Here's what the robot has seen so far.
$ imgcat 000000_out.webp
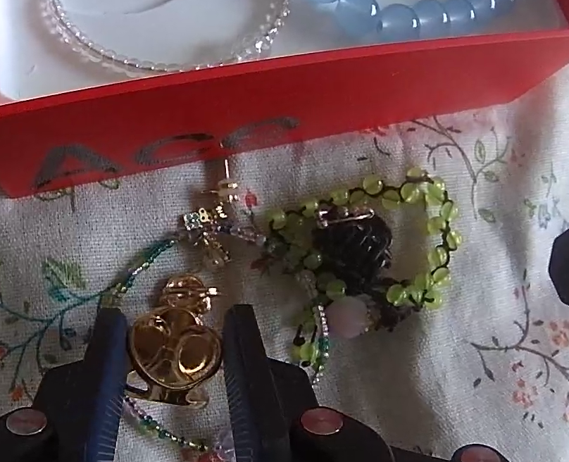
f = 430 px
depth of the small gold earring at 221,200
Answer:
14.3 cm
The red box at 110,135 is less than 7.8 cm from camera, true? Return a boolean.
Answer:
false
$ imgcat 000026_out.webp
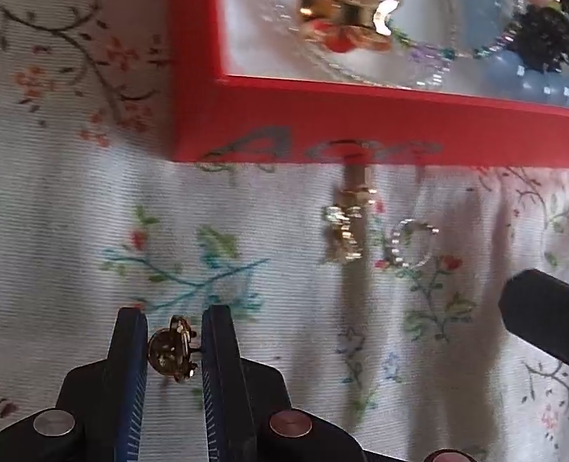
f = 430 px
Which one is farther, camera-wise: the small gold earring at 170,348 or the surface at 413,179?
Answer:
the surface at 413,179
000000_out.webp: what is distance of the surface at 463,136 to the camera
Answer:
16.7 cm
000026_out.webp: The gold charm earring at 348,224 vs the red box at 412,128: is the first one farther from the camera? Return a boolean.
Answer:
true
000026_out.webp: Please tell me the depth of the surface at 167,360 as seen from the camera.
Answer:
12.3 cm
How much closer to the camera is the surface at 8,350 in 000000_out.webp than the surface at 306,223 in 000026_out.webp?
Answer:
3.7 cm
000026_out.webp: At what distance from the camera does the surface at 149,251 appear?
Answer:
13.5 cm
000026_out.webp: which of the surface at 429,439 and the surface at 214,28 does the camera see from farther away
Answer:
the surface at 429,439
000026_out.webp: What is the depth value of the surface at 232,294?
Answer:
14.1 cm
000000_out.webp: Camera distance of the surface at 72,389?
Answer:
8.5 cm
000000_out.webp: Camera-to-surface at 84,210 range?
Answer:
13.1 cm
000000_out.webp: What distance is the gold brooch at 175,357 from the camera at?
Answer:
12.0 cm
